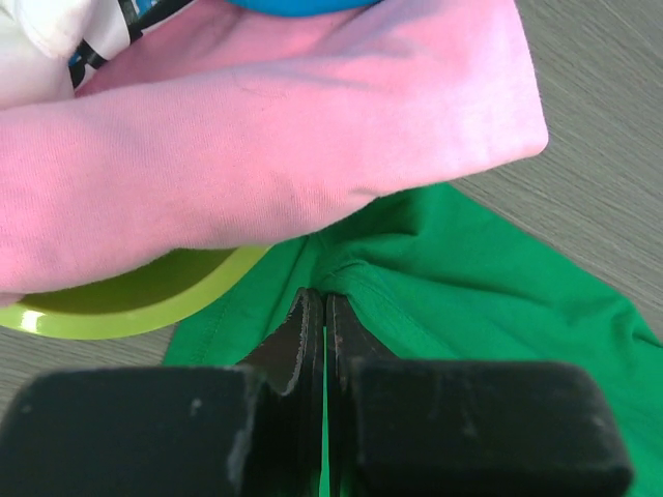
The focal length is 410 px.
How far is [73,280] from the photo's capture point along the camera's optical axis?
11.1cm

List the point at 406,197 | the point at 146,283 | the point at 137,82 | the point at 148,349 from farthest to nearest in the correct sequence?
the point at 406,197
the point at 148,349
the point at 137,82
the point at 146,283

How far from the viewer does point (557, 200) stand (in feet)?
0.921

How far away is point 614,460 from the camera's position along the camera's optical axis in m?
0.030

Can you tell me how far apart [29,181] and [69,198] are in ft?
0.034

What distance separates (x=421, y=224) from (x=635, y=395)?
0.780 ft

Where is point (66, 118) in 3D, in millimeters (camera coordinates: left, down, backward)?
(72, -36, -109)

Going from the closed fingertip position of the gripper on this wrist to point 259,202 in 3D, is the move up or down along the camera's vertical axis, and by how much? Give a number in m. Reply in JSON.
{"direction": "up", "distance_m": 0.032}

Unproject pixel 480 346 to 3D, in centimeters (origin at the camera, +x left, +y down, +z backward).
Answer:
(-9.4, 6.1, -25.9)

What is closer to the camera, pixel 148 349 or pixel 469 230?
pixel 148 349

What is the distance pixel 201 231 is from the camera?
0.388 ft

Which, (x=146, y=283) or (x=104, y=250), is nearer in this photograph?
(x=104, y=250)

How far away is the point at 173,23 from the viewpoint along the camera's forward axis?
0.175 meters

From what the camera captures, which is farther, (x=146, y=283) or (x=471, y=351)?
(x=471, y=351)

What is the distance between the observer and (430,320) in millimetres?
249

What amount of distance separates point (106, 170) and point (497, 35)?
5.08 inches

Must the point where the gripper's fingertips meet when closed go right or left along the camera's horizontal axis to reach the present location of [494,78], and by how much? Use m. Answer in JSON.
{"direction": "right", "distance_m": 0.057}

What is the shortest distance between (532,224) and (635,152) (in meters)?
0.107

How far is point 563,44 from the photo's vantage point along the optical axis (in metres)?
0.271

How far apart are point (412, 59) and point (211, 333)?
163 mm

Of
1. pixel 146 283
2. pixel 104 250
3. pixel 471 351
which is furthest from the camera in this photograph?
pixel 471 351

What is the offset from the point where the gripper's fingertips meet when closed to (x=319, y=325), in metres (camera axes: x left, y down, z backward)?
(0.000, 0.001, 0.042)

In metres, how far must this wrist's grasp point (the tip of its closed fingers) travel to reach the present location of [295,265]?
0.078

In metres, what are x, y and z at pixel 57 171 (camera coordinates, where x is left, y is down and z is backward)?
(0.072, -0.021, -0.105)

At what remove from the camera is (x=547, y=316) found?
0.276 m

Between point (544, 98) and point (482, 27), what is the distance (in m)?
0.167

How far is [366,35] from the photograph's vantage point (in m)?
0.145
